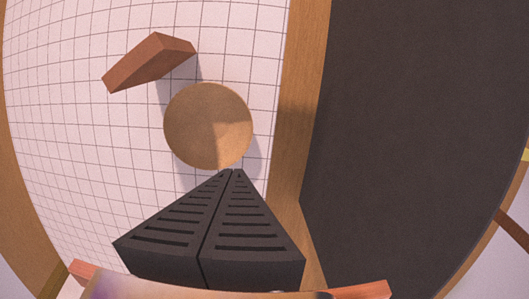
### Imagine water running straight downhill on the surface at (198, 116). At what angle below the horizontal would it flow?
about 0°

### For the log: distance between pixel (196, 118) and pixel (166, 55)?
about 16.3 centimeters

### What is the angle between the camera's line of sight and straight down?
about 23°

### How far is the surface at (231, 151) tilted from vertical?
about 47°

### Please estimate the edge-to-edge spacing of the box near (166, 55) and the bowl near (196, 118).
about 4.0 centimeters

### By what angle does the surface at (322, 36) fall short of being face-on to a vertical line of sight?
about 0°

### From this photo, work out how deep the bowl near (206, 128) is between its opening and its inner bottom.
about 4.3 centimeters

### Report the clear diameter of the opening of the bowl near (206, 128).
about 14.4 centimeters

